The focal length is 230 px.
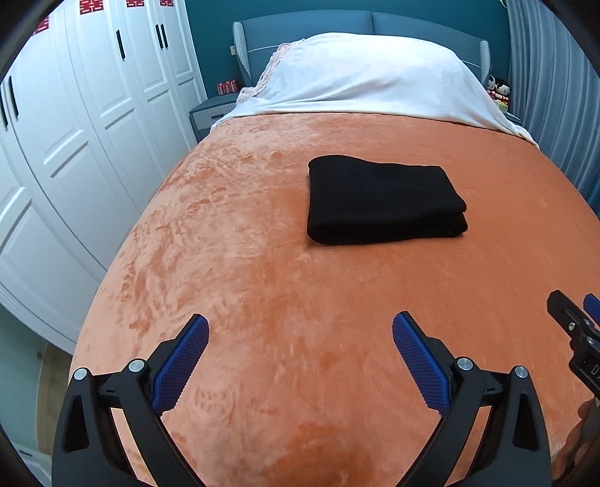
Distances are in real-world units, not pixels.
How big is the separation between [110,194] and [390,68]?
1389 millimetres

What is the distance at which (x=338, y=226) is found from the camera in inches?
13.21

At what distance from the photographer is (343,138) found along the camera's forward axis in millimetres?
626

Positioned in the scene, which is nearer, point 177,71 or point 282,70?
point 282,70

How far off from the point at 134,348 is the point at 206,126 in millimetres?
1678

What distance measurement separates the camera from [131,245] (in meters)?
0.413

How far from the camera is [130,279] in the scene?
1.146 feet

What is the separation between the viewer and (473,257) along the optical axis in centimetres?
31.2

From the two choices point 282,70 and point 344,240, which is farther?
point 282,70

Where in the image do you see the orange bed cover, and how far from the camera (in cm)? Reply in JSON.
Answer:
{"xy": [263, 281], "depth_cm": 33.2}

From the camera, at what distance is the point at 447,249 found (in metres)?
0.329

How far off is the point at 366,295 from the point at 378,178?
8.48 inches

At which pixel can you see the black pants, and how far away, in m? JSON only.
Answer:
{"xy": [383, 200], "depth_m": 0.346}

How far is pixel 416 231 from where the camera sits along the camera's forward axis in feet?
1.111

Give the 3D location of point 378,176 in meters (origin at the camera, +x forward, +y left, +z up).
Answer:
(0.389, -0.140, 0.137)

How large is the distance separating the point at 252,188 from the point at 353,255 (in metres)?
0.274

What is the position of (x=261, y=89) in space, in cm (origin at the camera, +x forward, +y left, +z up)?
(104.5, 21.9, 89.9)

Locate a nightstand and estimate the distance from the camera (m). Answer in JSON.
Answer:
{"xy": [214, 112], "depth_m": 1.378}

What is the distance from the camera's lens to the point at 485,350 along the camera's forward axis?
215 millimetres

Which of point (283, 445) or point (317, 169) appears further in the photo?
point (317, 169)
